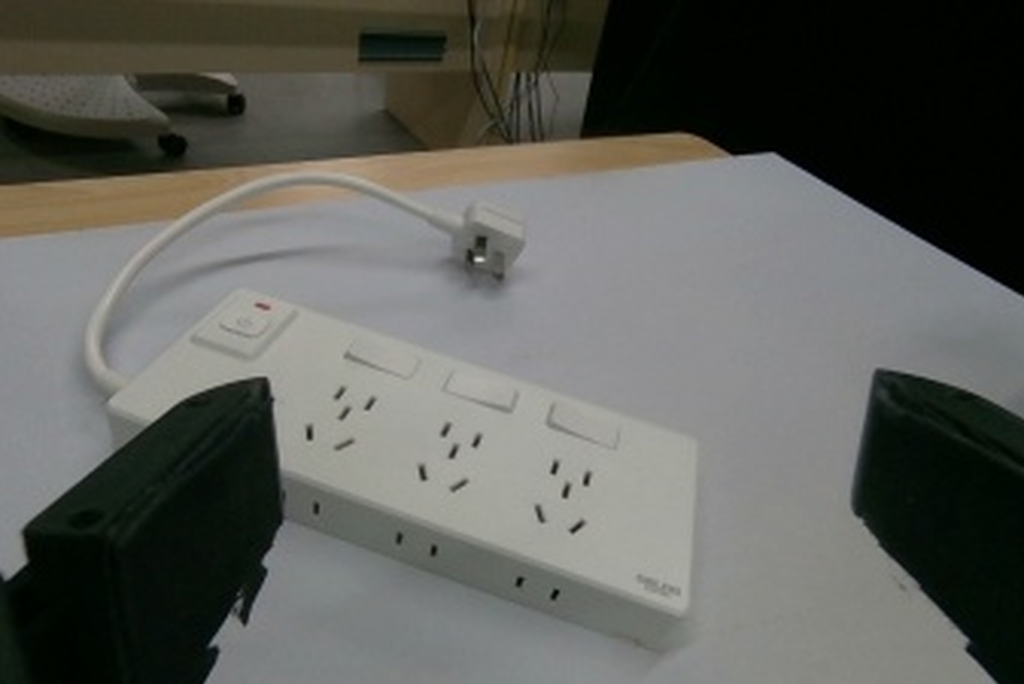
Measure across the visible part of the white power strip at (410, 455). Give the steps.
Real size: about 21.1 cm
Opposite edges: (147, 368), (691, 549)
Size in pixels = sqrt((691 - 147)^2 + (549 - 368)^2) = 573 px
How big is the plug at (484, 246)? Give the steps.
Real size: about 3.5 cm
Opposite edges: (474, 268), (503, 211)
Size in pixels = sqrt((503 - 474)^2 + (268 - 211)^2) = 64 px
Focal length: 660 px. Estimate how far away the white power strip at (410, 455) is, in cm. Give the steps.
Distance = focal length * real size / size in pixels = 660 * 21.1 / 573 = 24.3 cm
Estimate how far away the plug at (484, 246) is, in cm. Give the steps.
Distance = focal length * real size / size in pixels = 660 * 3.5 / 64 = 36.1 cm
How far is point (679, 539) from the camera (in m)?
0.236
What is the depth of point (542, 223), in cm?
44.7
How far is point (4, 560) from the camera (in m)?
0.208
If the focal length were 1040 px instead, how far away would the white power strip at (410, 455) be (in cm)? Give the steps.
Distance = focal length * real size / size in pixels = 1040 * 21.1 / 573 = 38.3 cm
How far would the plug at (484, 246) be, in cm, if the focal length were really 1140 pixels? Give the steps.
Distance = focal length * real size / size in pixels = 1140 * 3.5 / 64 = 62.3 cm
